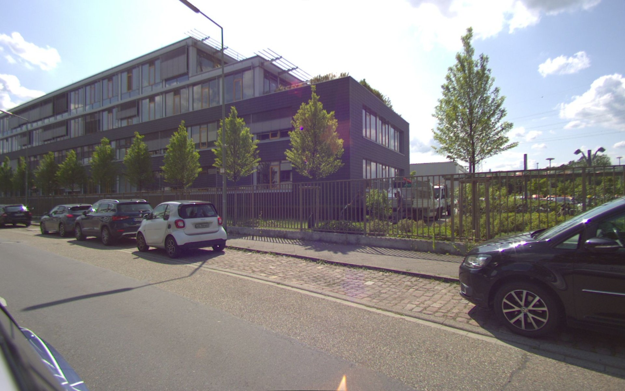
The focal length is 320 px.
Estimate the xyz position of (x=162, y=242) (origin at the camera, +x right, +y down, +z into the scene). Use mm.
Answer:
(-4074, 1310, 9113)

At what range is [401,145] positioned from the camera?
33.3 meters

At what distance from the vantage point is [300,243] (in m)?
10.2

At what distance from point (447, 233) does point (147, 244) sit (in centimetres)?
864

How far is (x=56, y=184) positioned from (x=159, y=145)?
9612mm

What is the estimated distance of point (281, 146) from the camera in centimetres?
2441

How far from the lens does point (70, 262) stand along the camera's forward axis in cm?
831

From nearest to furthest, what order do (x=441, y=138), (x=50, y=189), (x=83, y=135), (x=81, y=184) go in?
1. (x=441, y=138)
2. (x=81, y=184)
3. (x=50, y=189)
4. (x=83, y=135)

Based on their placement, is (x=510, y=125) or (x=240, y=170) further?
(x=240, y=170)

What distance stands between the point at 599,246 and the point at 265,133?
23727mm

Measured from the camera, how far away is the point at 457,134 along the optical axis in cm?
928

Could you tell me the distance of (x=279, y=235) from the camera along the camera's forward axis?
11600mm

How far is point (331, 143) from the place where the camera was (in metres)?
12.4

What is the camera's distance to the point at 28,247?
463 inches

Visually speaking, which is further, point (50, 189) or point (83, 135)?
point (83, 135)

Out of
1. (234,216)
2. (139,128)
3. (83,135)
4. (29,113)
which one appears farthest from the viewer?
(29,113)

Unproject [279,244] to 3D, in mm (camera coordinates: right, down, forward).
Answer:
(-903, 1543, 10299)

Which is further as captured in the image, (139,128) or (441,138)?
(139,128)

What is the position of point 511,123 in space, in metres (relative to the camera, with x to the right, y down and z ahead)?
(5.28, -1.79, 8.40)

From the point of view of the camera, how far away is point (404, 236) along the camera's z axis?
9.33 m

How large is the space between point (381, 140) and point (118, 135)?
94.0ft

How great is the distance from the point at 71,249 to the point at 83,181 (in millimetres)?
20755

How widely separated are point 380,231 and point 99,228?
976cm
